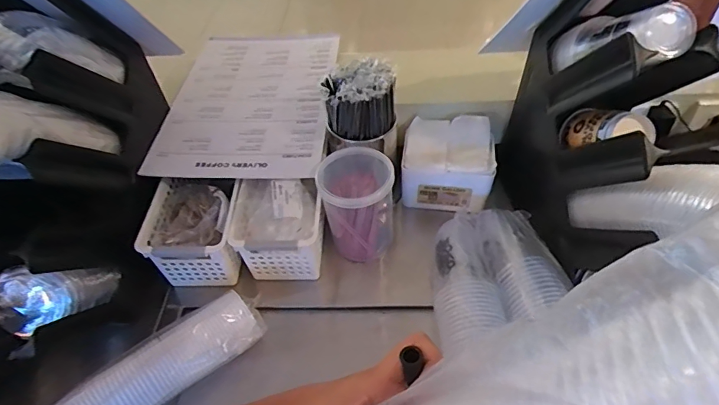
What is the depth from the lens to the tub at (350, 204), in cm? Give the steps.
Edge pixels: (356, 146), (356, 262)
Real size parallel to the image plane: about 19.5 cm
Apparent size = 262 - 146 = 116 px
Focal length: about 450 px
Depth = focal length * real size / apparent size = 450 * 19.5 / 116 = 75.6 cm
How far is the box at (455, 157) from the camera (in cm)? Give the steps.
Edge pixels: (458, 116), (458, 211)
Real size parallel to the image plane: about 17.5 cm
Apparent size = 211 - 116 = 95 px
Depth = focal length * real size / apparent size = 450 * 17.5 / 95 = 82.9 cm
